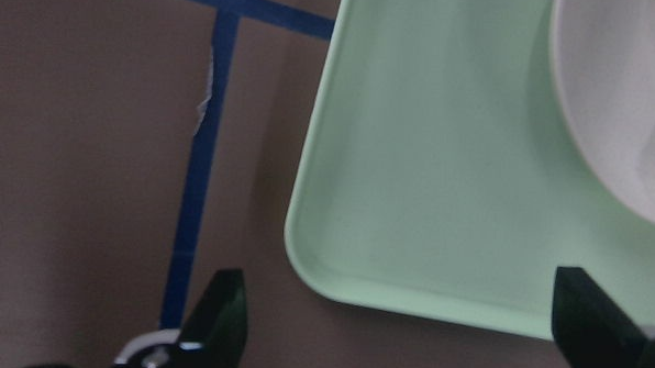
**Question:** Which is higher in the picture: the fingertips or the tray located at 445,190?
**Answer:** the tray located at 445,190

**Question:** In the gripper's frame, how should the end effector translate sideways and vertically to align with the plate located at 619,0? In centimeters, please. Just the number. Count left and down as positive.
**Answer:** (-11.0, -9.4)

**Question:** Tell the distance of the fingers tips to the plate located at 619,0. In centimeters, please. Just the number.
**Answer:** 18.3

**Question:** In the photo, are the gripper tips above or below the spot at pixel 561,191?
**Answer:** below

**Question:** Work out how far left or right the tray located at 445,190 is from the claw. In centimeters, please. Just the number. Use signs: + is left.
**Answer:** -2.8

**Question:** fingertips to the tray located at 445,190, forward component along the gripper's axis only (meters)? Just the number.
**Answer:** 0.095

